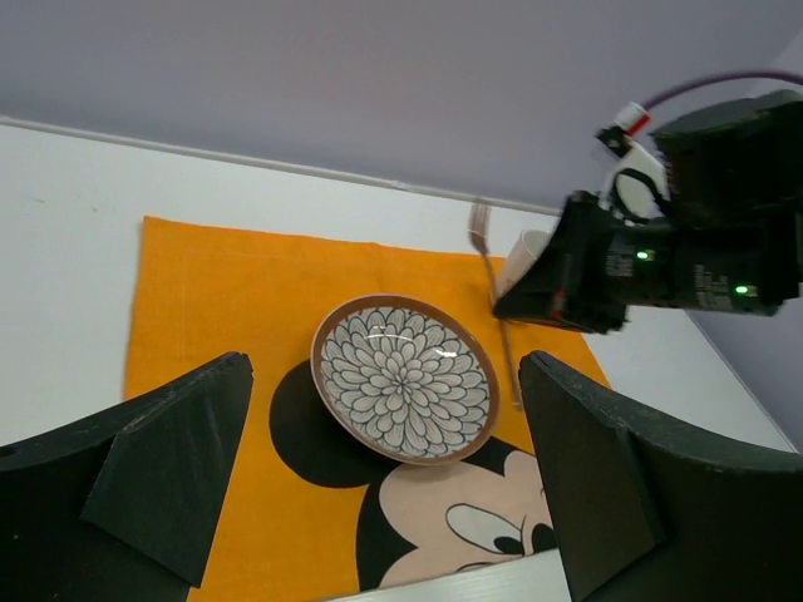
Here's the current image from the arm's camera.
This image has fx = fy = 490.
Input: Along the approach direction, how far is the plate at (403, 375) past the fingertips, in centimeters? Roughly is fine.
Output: 20
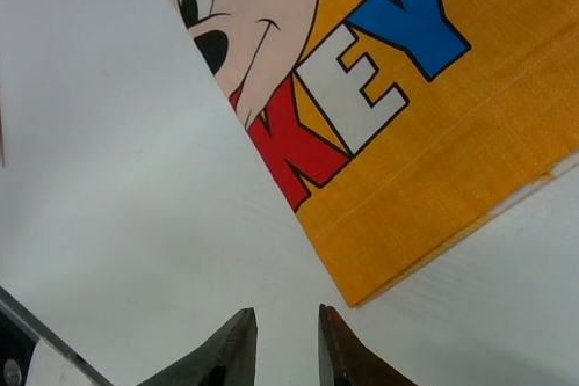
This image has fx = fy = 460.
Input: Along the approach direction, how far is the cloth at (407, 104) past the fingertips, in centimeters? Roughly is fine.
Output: 14
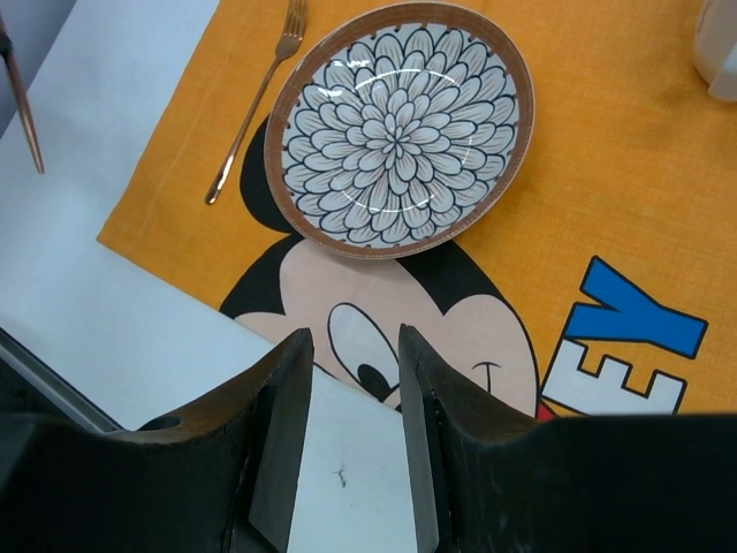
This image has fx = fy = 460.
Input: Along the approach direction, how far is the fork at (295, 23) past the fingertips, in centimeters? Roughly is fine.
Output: 38
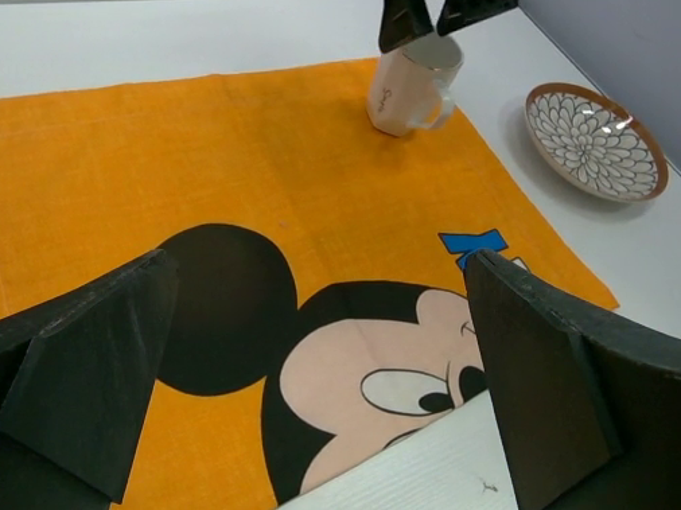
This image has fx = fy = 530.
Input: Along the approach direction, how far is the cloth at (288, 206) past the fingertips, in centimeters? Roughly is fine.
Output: 23
